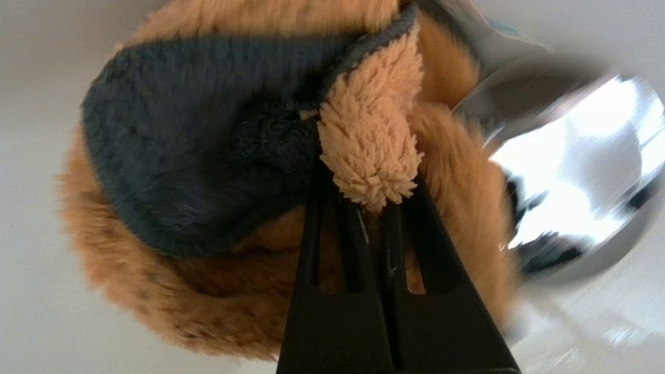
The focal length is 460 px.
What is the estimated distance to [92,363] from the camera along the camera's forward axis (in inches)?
6.49

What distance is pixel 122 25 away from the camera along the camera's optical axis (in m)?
0.148

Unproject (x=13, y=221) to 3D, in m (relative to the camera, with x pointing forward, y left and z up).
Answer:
(0.159, 0.112, -0.012)

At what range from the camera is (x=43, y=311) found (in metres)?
0.163

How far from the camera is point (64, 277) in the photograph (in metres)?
0.162

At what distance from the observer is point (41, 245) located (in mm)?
160

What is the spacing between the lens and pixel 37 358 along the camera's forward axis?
0.164 meters

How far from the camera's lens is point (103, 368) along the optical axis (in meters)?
0.165

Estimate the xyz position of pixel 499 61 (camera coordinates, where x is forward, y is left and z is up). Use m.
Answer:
(0.142, -0.052, 0.039)

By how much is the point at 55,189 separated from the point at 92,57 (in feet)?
0.157

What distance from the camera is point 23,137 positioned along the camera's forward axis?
15.5cm

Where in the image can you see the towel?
[238,127]
